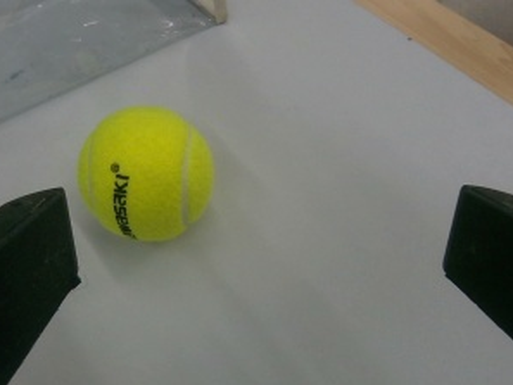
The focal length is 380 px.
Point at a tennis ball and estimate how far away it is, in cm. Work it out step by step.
Pixel: (145, 173)
Opposite edges: (78, 173), (213, 173)
Size in pixels = 213 − 78 = 135 px
Physical size ≈ 6.2 cm
Depth = focal length × physical size / size in pixels = 380 × 6.2 / 135 = 17.5 cm
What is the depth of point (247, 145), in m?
0.245
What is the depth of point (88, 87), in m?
0.264
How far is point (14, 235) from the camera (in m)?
0.067
